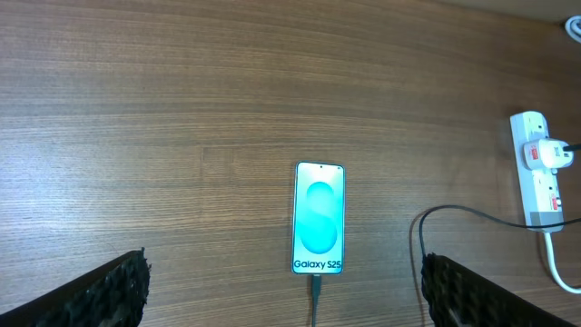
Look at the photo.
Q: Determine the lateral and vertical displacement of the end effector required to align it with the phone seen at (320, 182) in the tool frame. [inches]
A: 1.6 inches right, 5.0 inches down.
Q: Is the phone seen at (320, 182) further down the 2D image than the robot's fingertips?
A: No.
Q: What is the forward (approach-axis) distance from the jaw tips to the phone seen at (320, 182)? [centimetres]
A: 28.0 centimetres.
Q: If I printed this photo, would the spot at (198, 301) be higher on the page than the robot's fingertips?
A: No.
